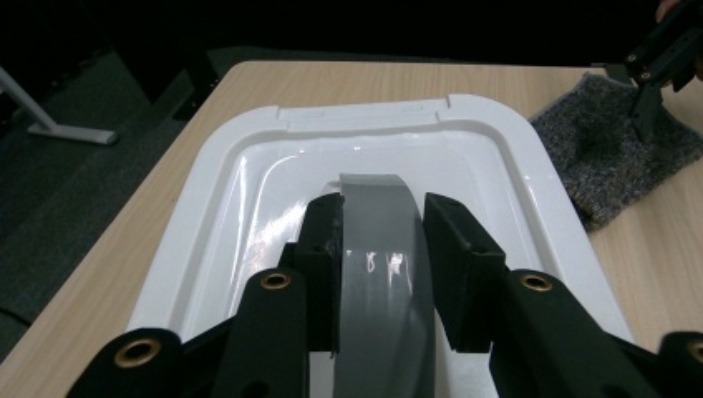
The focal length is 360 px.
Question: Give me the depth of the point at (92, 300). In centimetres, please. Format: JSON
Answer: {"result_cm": 31.9}

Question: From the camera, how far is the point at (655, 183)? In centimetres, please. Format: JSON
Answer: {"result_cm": 30.8}

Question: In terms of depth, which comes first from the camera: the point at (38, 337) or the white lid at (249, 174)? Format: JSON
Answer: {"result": "white lid at (249, 174)"}

